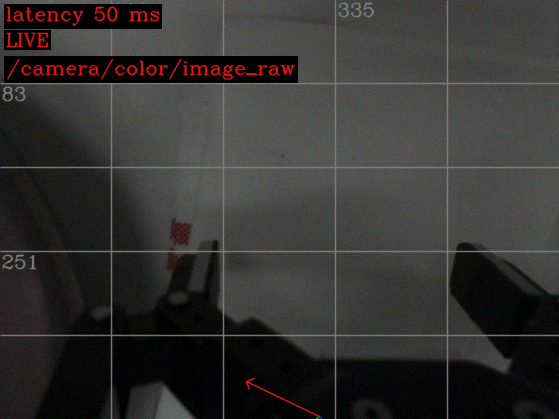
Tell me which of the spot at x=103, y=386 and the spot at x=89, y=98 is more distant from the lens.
spot at x=89, y=98

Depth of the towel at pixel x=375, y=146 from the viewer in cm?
18.3

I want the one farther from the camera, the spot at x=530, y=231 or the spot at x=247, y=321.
spot at x=530, y=231

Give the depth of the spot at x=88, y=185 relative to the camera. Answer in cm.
19.2

